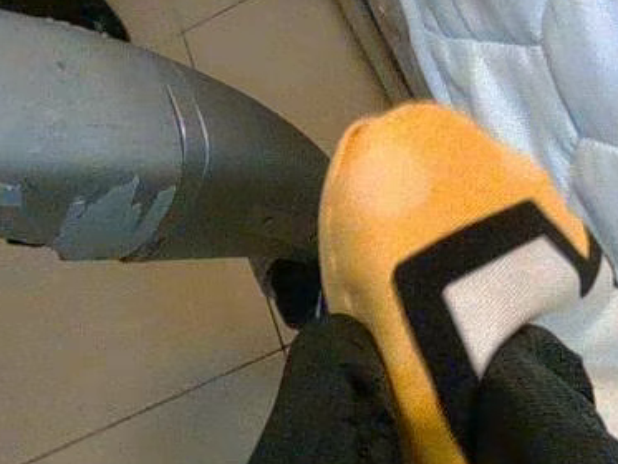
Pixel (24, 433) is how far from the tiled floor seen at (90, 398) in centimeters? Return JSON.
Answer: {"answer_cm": 10.5}
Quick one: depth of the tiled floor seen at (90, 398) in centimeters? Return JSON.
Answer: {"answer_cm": 88.9}
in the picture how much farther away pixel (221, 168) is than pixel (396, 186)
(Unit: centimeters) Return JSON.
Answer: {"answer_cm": 22.9}
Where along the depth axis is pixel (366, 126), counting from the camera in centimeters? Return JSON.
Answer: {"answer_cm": 9.7}
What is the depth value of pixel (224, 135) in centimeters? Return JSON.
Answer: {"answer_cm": 32.5}
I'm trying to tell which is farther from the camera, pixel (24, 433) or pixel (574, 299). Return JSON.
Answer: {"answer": "pixel (24, 433)"}
